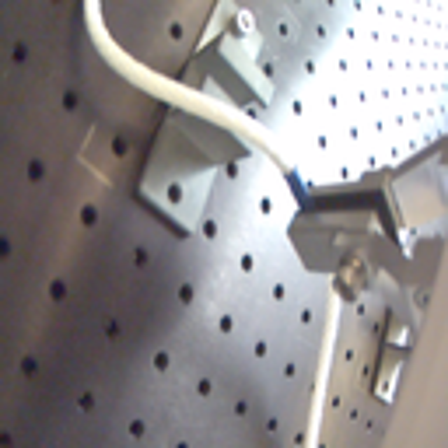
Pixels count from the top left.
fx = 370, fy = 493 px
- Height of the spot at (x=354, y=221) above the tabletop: 71 mm.
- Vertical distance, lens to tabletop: 138 mm.
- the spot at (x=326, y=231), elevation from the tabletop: 61 mm.
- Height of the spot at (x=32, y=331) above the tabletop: 0 mm.
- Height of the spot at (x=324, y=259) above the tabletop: 55 mm.
